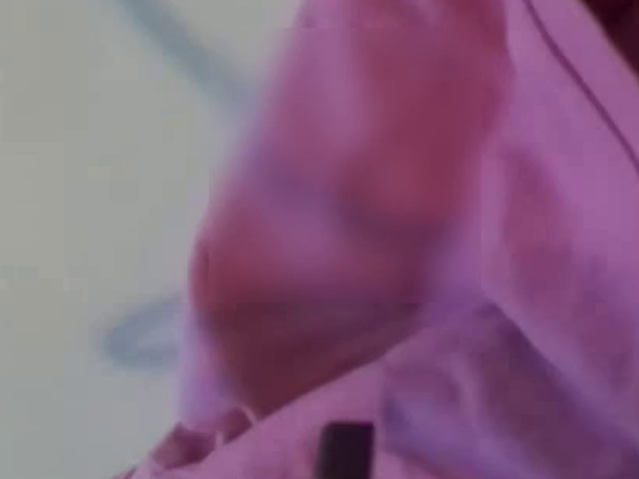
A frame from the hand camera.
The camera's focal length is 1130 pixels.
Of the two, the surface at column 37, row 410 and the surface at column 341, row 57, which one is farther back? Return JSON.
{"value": "surface at column 37, row 410"}
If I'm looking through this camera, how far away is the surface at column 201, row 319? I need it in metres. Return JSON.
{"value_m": 0.236}
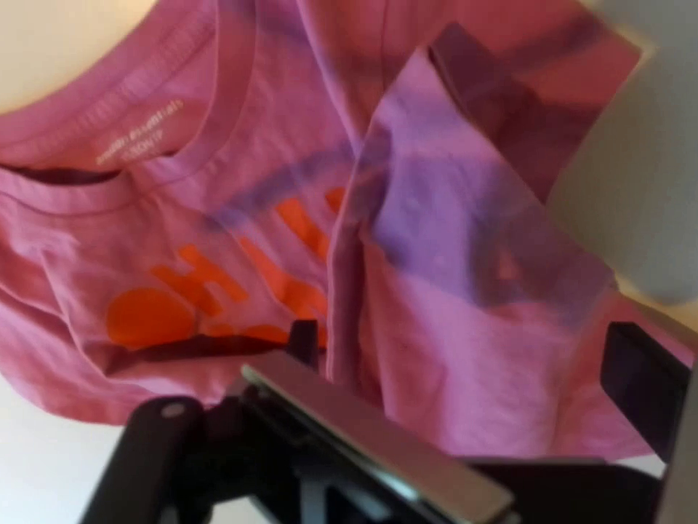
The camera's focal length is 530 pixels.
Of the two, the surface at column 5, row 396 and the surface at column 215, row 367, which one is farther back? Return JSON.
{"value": "surface at column 5, row 396"}
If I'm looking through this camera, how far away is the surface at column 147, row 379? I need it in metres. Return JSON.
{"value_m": 0.239}
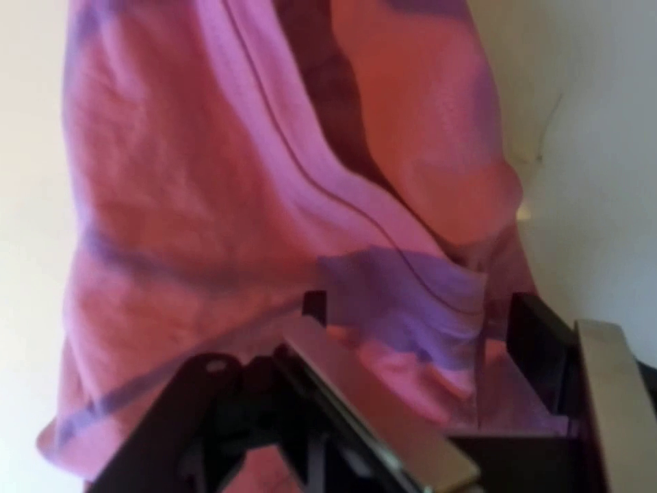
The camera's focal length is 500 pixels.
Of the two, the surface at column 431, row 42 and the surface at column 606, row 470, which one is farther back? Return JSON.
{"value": "surface at column 431, row 42"}
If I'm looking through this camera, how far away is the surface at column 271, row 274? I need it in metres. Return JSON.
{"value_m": 0.175}
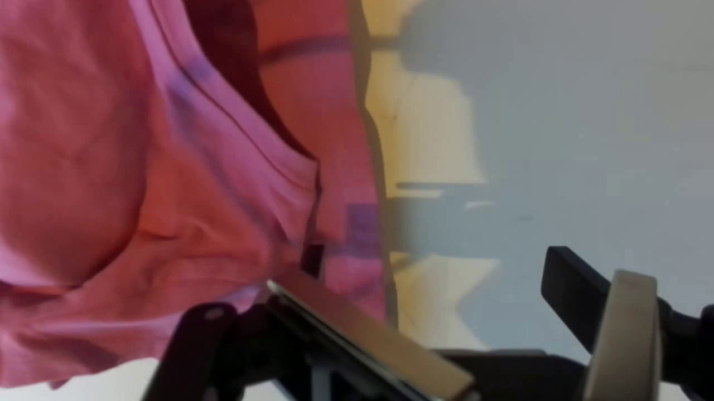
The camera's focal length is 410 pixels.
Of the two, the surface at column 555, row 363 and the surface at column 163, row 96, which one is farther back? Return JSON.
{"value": "surface at column 163, row 96"}
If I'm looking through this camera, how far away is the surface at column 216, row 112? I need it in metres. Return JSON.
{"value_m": 0.170}
